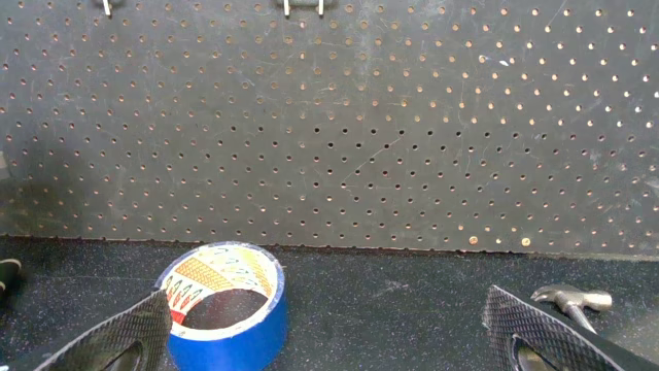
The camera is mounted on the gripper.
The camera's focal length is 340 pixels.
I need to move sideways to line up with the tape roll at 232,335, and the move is 57 millimetres to the left.
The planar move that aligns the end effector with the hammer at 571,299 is 187 millimetres to the right and 124 millimetres down.
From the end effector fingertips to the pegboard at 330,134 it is 220 millimetres.
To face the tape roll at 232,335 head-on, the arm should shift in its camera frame down.
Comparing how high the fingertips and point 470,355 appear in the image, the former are higher.
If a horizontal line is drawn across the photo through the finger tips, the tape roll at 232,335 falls below it.
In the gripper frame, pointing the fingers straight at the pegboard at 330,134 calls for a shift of 2 millimetres to the left and 27 millimetres down.
